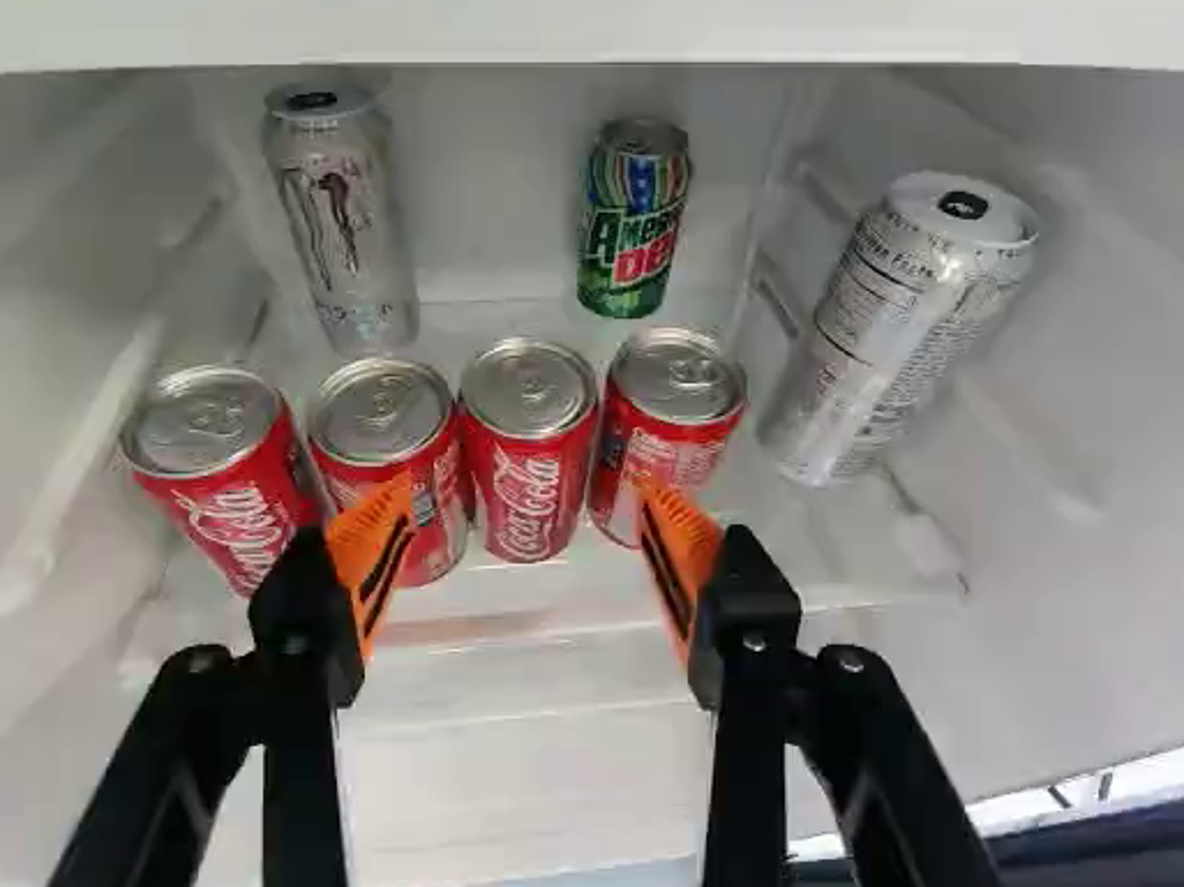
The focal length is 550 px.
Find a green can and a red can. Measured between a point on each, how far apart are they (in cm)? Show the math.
Green can: pixel (635, 218), depth ≈ 33.9 cm
Red can: pixel (527, 444), depth ≈ 20.8 cm
Gap across the image ≈ 14.6 cm
Depth gap = 33.9 − 20.8 = 13.1 cm
Distance = √(gap across the image² + depth gap²) = √(14.6² + 13.1²) = 19.6 cm
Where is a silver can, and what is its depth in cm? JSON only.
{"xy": [345, 218], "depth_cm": 29.3}
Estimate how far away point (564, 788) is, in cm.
52.9
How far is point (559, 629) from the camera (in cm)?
25.7
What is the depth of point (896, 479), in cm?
30.6
